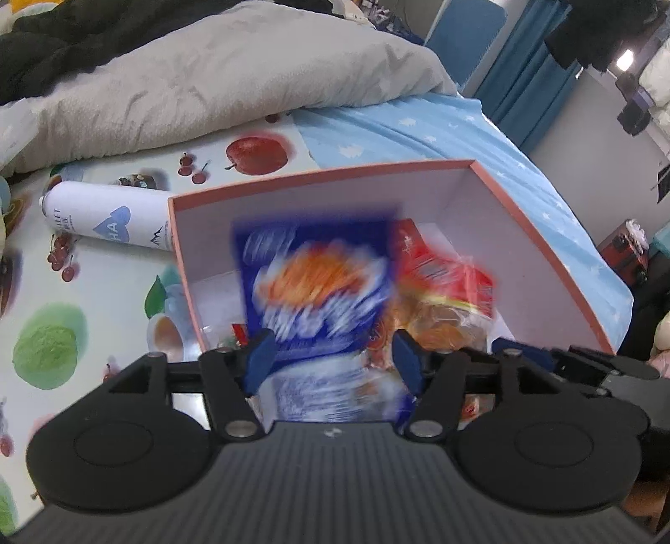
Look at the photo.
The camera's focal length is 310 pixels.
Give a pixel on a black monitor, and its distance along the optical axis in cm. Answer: I can't tell, because I don't see any black monitor.
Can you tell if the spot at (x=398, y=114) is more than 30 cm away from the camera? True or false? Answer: true
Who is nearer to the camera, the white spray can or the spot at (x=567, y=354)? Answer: Should be the spot at (x=567, y=354).
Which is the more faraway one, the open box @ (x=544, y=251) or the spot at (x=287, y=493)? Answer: The open box @ (x=544, y=251) is further.
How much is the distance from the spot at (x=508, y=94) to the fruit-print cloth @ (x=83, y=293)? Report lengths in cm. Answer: Estimated: 250 cm.
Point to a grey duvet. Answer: (x=189, y=75)
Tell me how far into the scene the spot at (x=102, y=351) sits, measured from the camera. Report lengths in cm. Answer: About 22 cm from the camera.
